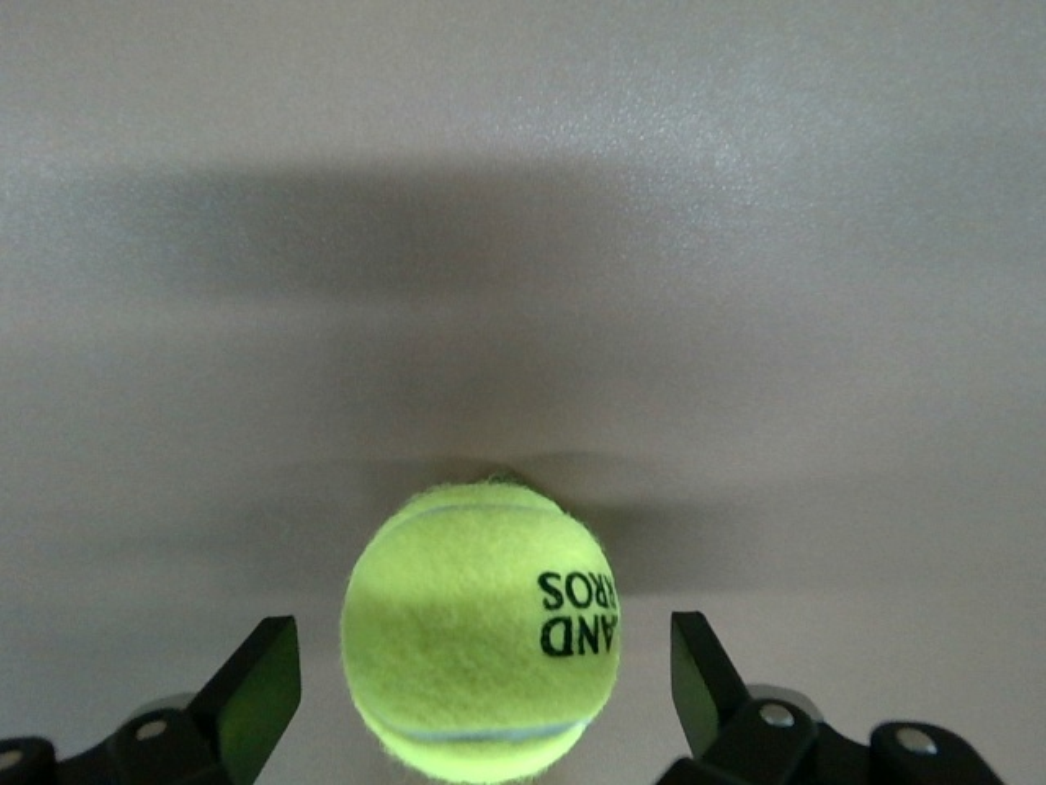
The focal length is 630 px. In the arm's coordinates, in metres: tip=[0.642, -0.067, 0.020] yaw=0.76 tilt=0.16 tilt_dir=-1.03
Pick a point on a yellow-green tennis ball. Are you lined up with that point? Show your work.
Yellow-green tennis ball: pixel (481, 630)
Spot straight below the gripper: (485, 625)
Gap right in the image ≈ 0.002 m
Gap up in the image ≈ 0.021 m
Image right, in the arm's axes = (cos(yaw), sin(yaw)) = (cos(0.76), sin(0.76)) = (0.725, 0.689)
Image up, in the arm's axes = (-sin(yaw), cos(yaw)) = (-0.689, 0.725)
Move = gap right × image right + gap up × image up = 0.002 × (0.725, 0.689) + 0.021 × (-0.689, 0.725) = (-0.013, 0.017) m
Target = tip + move = (0.642, -0.067) + (-0.013, 0.017) = (0.629, -0.050) m
Distance to move = √((-0.013)² + 0.017²) = 0.021 m
Lined up (within 0.02 m)? 0.021 ≥ 0.02, so no
